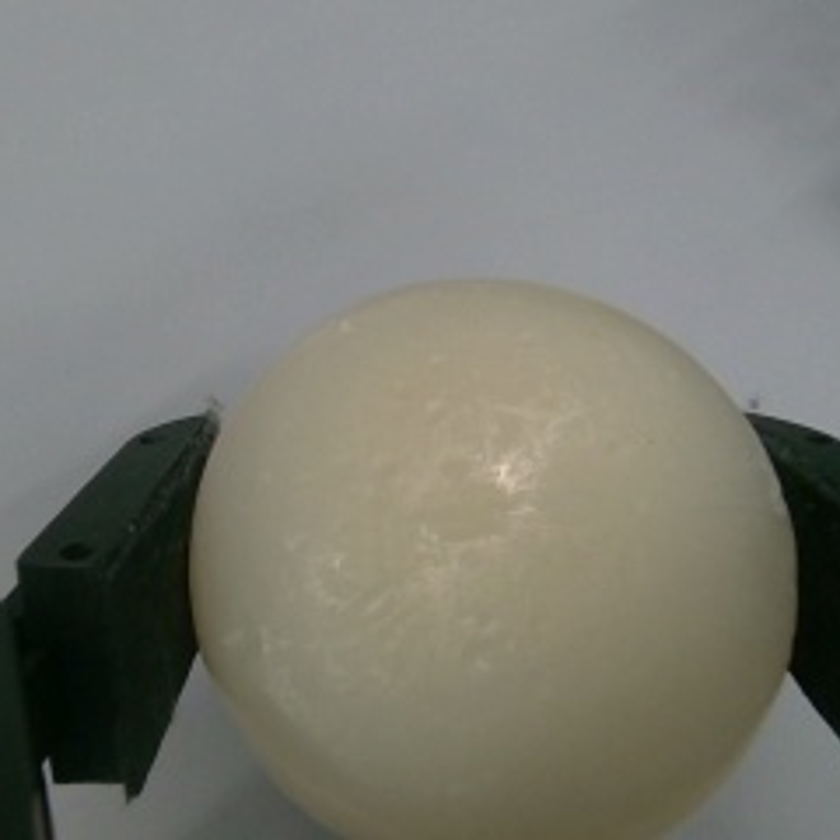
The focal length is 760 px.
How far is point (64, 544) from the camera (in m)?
0.07
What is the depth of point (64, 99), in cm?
18.7
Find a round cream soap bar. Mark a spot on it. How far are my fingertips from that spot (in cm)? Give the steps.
Where the fingertips would meet: at (457, 470), depth: about 11.4 cm
Round cream soap bar: at (491, 551), depth: about 7.0 cm
Forward = object depth - fingertip depth = 7.0 - 11.4 = -4.4 cm
Right of the fingertips: about 0.0 cm
Down from the fingertips: about 0.5 cm
Straight-line distance = sqrt(forward^2 + right^2 + down^2) = sqrt((-4.4)^2 + 0.0^2 + 0.5^2) = 4.4 cm
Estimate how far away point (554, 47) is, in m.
0.20
